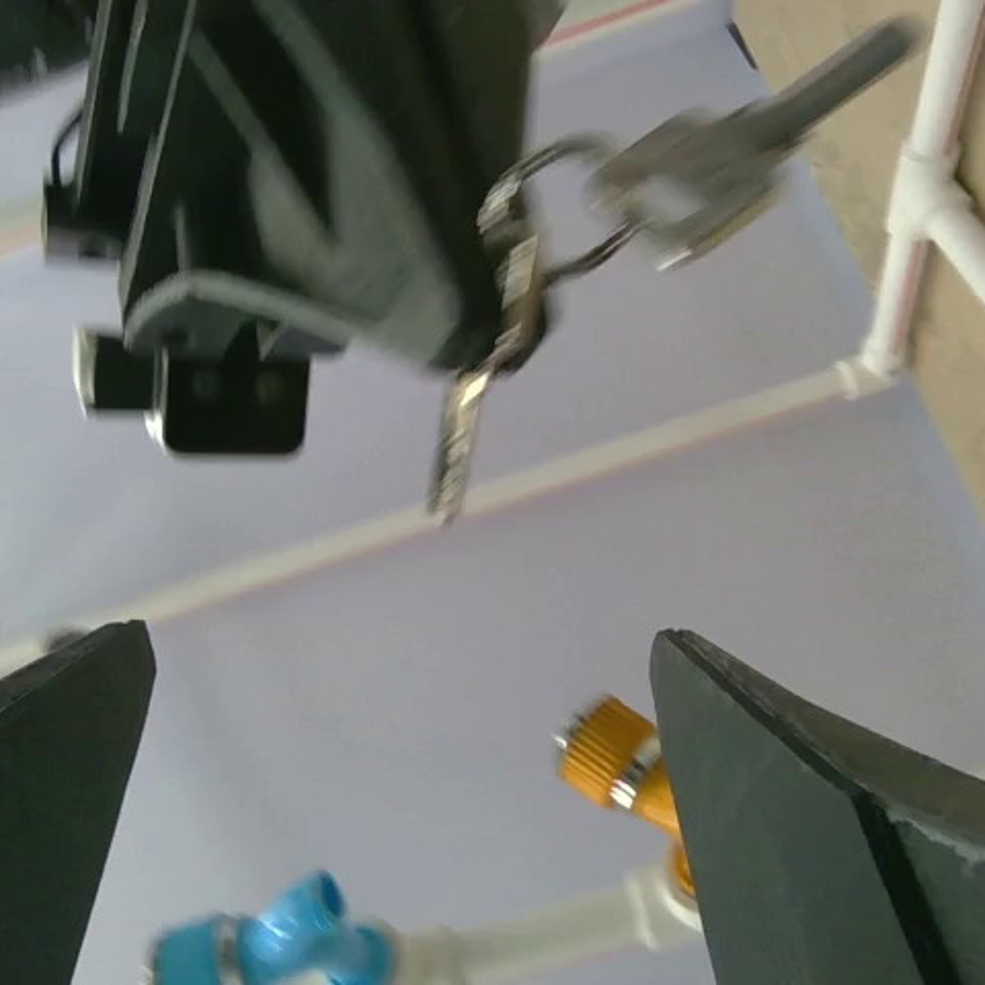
In the photo, the key located at [520, 271] is found to the right of the gripper.
The fingertips would come level with the key located at [520, 271] after a forward move of 1.6 cm.
